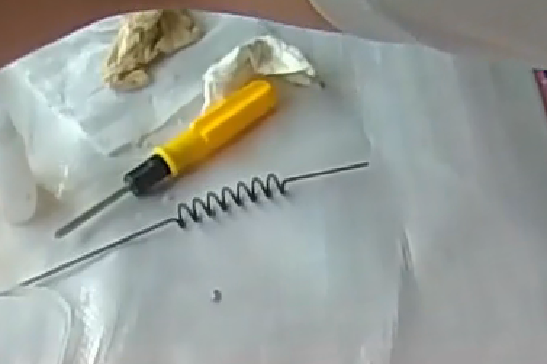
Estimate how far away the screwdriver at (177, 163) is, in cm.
45.9
